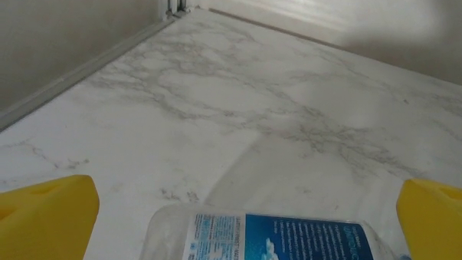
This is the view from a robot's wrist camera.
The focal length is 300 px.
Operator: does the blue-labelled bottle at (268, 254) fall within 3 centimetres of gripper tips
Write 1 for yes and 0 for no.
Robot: 0
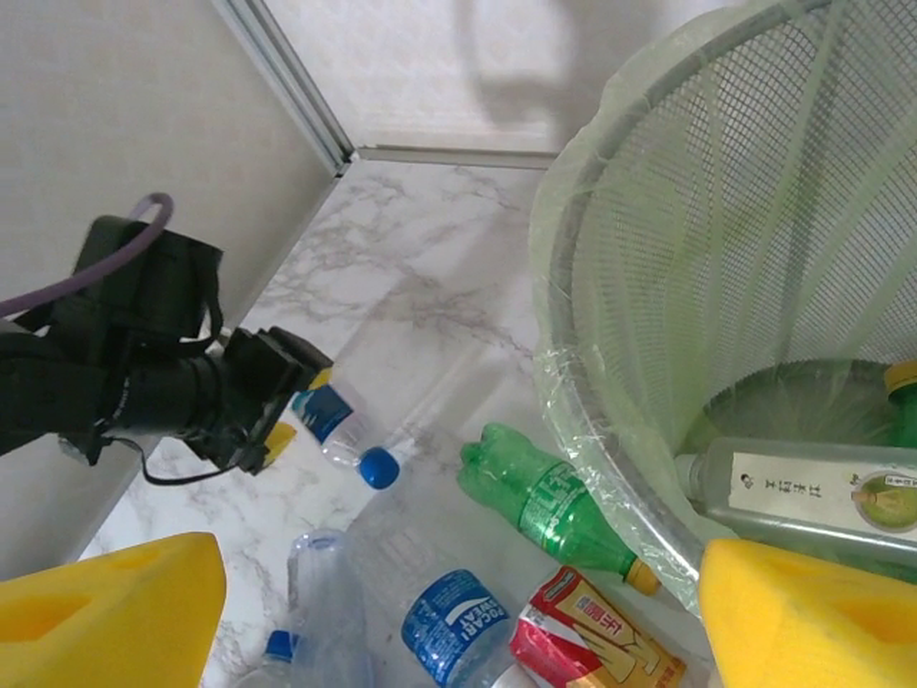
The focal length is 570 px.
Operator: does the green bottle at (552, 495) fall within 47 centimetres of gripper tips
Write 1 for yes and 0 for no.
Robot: 1
